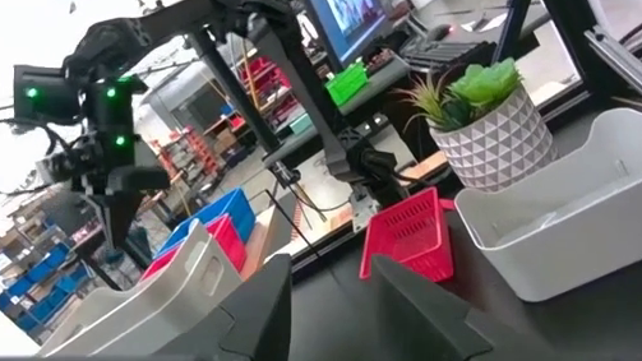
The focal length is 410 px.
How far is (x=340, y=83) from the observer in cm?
111.4

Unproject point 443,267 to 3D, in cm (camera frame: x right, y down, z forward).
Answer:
(14.7, 10.6, 50.7)

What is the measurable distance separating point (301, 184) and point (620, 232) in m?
0.933

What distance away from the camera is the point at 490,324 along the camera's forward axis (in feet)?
0.223

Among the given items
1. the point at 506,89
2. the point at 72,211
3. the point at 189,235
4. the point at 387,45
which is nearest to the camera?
the point at 189,235

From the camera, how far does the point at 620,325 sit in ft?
1.137

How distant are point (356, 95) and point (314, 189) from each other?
0.906ft

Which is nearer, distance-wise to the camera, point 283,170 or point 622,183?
point 622,183

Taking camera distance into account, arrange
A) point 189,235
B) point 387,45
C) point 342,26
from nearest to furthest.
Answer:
point 189,235, point 342,26, point 387,45

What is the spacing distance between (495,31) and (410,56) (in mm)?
324

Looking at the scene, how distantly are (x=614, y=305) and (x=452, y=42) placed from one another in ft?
3.227

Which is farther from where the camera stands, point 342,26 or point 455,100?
point 342,26

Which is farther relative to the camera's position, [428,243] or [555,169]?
[428,243]

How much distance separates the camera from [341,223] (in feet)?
2.655

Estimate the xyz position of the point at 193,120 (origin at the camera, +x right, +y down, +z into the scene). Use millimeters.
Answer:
(-1375, -641, 4377)

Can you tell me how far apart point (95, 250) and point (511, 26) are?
162.51 inches

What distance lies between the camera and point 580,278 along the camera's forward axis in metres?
0.393

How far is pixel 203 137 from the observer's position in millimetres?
4417

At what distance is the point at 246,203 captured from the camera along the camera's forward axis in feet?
2.252

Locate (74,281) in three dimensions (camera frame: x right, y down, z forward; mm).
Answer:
(-2455, 1002, 3892)

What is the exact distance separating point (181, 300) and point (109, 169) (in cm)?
23.1

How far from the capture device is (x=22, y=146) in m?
3.569

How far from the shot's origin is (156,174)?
0.468 m
